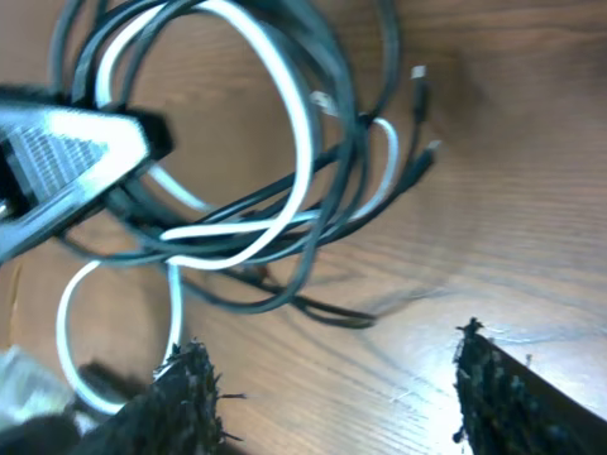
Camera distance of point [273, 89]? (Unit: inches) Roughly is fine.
~17 inches.
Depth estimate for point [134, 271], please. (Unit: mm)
~580 millimetres.
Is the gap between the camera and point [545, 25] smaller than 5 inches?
Nope.
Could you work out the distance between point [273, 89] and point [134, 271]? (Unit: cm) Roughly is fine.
~32 centimetres.
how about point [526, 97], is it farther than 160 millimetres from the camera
Yep.
